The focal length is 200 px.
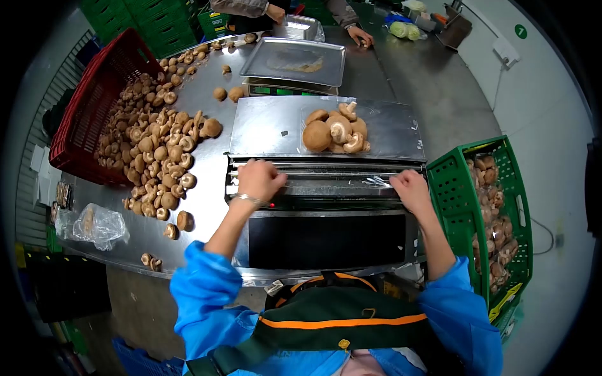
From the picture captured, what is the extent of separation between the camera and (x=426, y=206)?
309 millimetres

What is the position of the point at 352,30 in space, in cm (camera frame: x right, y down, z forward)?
(23.1, -70.2, 64.5)

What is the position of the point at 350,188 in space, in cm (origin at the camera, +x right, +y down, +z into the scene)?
(10.6, 0.2, 40.9)

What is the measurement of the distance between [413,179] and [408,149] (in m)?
0.121

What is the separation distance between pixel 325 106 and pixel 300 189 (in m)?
0.214

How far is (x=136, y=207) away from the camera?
52.9cm

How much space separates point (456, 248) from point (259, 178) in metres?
0.569

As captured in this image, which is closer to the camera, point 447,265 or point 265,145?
point 447,265

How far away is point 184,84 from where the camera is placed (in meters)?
0.692

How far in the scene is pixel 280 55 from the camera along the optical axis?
1.854 feet

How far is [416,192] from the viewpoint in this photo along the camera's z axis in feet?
1.068

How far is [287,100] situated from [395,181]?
321 millimetres

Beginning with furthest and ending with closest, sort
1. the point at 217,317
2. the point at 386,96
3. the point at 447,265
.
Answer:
the point at 386,96 > the point at 447,265 > the point at 217,317

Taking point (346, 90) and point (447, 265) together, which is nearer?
point (447, 265)

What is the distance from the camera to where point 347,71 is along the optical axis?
0.662 metres

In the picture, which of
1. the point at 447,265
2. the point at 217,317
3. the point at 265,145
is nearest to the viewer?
the point at 217,317

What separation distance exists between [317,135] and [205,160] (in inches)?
16.84

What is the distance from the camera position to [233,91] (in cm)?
61.8

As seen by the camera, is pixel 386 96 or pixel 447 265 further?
pixel 386 96

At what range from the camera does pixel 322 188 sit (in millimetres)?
410

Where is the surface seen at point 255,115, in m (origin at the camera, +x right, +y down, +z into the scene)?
(-0.111, -0.177, 0.445)

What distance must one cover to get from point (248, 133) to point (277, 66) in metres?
0.300

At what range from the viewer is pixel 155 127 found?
0.559m
